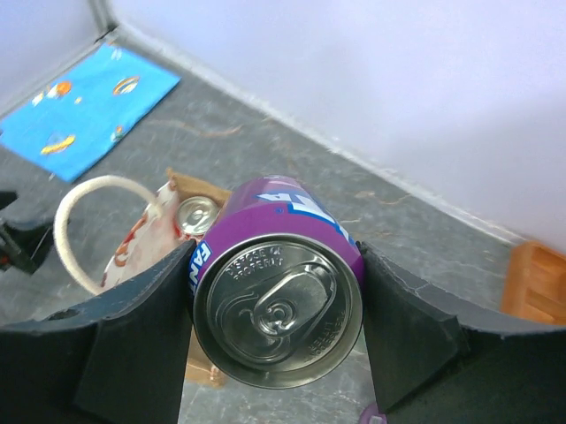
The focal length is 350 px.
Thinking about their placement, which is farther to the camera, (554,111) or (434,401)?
(554,111)

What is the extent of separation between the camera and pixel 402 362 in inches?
3.56

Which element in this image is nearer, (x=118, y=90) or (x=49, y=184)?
(x=49, y=184)

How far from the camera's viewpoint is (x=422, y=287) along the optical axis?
0.311 ft

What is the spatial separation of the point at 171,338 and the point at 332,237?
59mm

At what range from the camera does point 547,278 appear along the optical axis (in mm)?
583

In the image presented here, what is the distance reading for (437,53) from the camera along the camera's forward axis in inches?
17.36

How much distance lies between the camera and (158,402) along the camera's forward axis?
0.304 ft

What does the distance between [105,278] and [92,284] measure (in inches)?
1.14

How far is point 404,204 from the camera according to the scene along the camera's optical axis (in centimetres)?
62.1

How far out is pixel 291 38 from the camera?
534 mm

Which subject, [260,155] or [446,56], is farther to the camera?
[260,155]

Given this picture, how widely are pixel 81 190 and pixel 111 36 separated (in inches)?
23.56

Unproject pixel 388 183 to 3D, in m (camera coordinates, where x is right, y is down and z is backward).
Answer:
(0.195, -0.055, -0.638)

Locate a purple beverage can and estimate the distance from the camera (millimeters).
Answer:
(279, 305), 109 millimeters

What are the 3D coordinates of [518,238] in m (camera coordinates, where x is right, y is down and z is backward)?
(0.414, 0.044, -0.601)

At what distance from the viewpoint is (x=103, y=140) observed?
0.59 meters

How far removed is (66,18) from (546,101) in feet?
2.71
